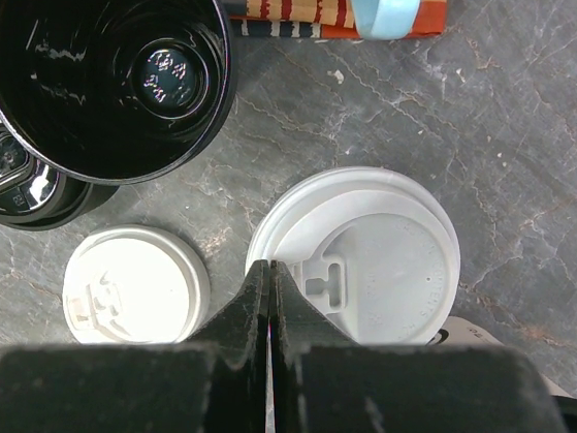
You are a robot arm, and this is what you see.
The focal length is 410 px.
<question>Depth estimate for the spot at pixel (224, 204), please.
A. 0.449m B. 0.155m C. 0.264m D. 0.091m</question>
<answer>C</answer>
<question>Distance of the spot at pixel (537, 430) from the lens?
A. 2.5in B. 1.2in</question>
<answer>B</answer>
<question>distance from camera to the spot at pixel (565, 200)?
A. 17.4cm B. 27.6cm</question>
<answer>B</answer>
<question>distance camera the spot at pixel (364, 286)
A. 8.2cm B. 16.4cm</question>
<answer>B</answer>
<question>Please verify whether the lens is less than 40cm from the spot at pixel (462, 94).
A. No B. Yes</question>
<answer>B</answer>
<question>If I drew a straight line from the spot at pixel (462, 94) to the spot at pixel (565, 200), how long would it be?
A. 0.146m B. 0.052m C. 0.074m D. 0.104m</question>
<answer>D</answer>
